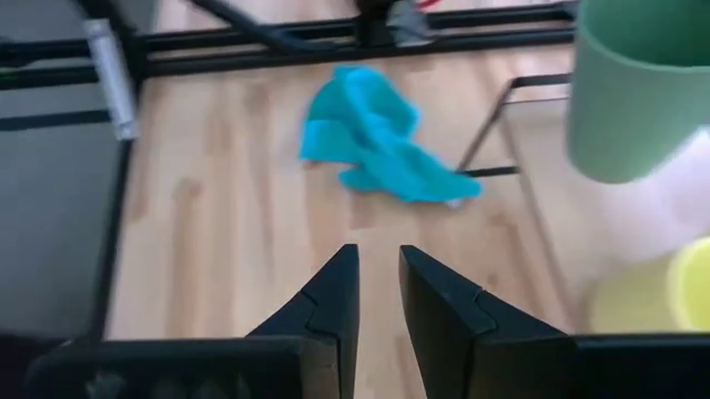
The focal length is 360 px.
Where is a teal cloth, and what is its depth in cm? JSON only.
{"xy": [361, 121], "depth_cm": 46.4}
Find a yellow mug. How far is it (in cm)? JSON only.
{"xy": [655, 299], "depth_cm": 20.4}
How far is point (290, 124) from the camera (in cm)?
52.1
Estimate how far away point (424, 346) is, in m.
0.09
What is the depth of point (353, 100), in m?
0.47
